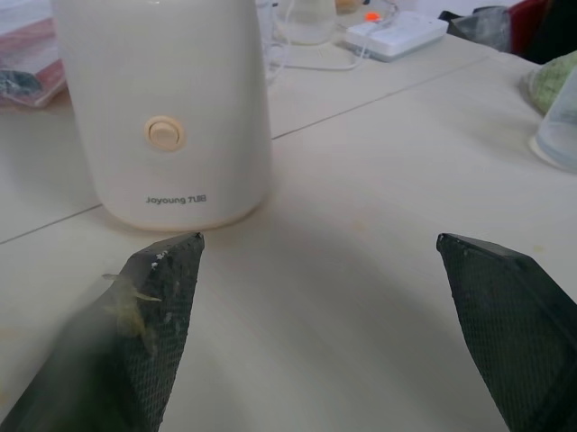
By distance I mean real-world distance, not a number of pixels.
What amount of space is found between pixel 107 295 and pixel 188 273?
0.028 meters

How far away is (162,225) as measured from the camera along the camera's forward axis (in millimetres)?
224

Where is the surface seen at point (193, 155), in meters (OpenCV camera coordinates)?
(-0.053, -0.035, 0.201)

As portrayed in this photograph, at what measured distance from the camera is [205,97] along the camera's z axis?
0.613 ft

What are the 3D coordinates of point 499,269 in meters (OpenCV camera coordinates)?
(0.044, 0.011, 0.072)

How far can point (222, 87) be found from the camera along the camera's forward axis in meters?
0.190

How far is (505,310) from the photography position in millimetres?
71

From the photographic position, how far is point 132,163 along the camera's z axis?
198mm

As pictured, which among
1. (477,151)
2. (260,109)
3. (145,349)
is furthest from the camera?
(477,151)

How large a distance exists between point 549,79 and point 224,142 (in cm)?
40.7

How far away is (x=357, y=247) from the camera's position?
23.7 cm

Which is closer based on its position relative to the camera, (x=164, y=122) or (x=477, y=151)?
(x=164, y=122)

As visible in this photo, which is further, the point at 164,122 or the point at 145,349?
the point at 164,122

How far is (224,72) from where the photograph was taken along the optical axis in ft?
0.616

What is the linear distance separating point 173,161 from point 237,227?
67mm

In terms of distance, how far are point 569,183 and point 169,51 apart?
0.346 meters

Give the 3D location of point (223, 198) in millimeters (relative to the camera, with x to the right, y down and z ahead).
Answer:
(-40, -12, 228)

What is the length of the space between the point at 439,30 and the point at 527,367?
2.025 ft

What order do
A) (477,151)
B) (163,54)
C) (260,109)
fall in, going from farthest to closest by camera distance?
1. (477,151)
2. (260,109)
3. (163,54)

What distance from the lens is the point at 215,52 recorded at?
180 millimetres

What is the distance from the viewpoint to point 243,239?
0.779 feet

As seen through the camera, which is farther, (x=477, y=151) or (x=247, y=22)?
(x=477, y=151)

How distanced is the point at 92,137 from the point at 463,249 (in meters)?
0.192
